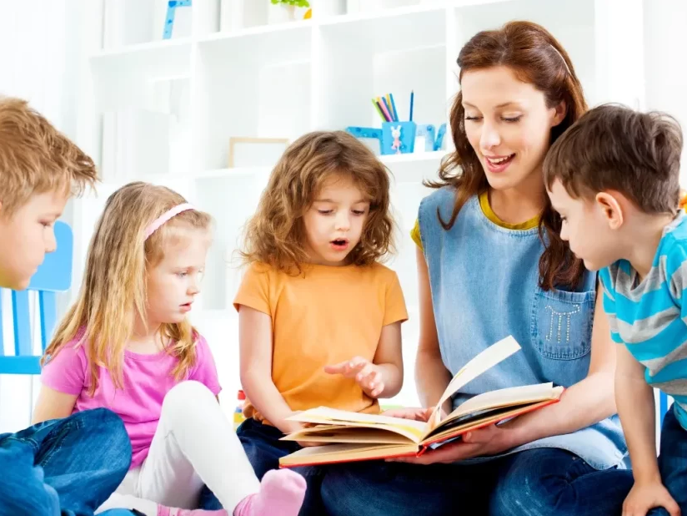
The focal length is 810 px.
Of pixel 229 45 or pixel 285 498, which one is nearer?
pixel 285 498

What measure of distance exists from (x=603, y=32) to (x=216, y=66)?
3.74 ft

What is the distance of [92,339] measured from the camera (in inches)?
54.3

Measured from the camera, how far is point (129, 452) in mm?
1124

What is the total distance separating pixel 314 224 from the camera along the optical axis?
1489 millimetres

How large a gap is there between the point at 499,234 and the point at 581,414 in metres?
0.33

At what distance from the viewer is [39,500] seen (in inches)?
35.3

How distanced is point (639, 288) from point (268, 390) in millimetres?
654

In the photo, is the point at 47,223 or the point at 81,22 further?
the point at 81,22

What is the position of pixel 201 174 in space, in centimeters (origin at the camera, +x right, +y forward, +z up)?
(-42, 239, 25)

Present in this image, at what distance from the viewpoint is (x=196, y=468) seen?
44.8 inches

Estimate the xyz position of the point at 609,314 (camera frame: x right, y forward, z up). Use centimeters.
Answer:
(35, 108, -7)

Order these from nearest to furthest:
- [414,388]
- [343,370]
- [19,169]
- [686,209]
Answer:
1. [19,169]
2. [343,370]
3. [686,209]
4. [414,388]

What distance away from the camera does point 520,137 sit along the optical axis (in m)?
1.25

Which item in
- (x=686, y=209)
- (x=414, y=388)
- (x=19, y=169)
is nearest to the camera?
(x=19, y=169)

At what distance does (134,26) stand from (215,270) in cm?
90

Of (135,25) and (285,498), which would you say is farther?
(135,25)

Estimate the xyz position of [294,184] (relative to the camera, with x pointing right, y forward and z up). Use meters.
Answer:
(-0.09, 1.51, 0.14)

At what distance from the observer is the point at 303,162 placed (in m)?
1.52

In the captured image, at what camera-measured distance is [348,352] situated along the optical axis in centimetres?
147

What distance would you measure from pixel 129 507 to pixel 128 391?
0.87ft

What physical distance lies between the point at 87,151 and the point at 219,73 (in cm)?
49

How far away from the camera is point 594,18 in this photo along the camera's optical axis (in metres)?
2.05
